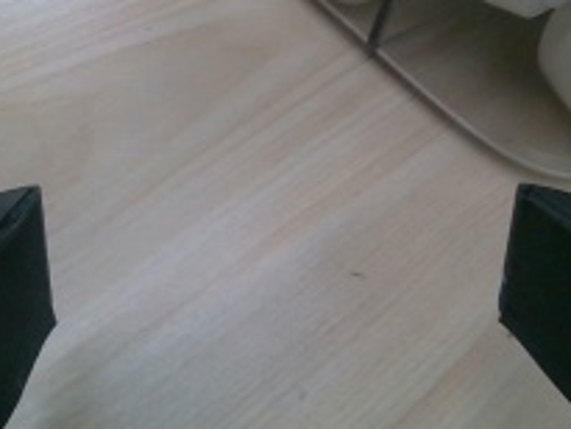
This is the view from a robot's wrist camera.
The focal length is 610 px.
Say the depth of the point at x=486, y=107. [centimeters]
17.7 centimeters

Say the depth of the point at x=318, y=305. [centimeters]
14.0 centimeters

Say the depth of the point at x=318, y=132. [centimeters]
16.5 centimeters

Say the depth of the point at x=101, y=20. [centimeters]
17.1 centimeters

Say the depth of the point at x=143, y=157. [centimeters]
15.1 centimeters

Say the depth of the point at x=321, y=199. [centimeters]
15.5 centimeters

